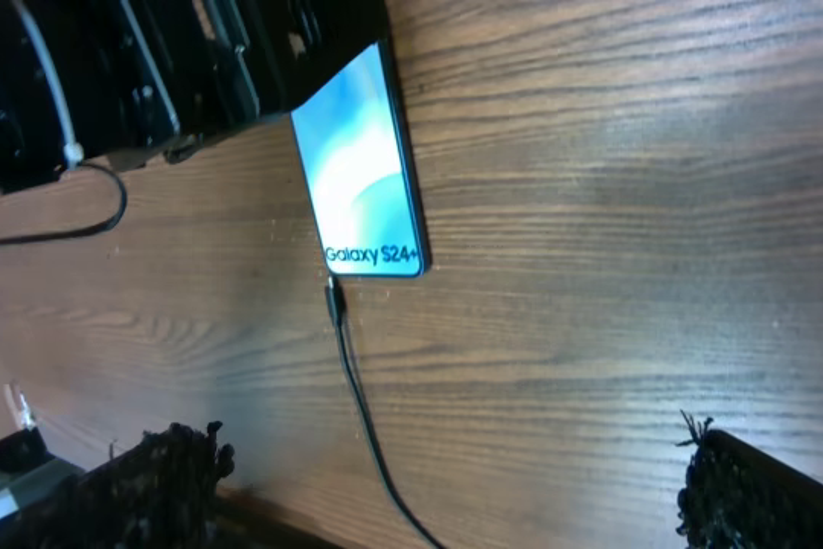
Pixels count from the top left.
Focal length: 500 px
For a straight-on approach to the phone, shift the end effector 5.7cm to the left and 3.6cm up.
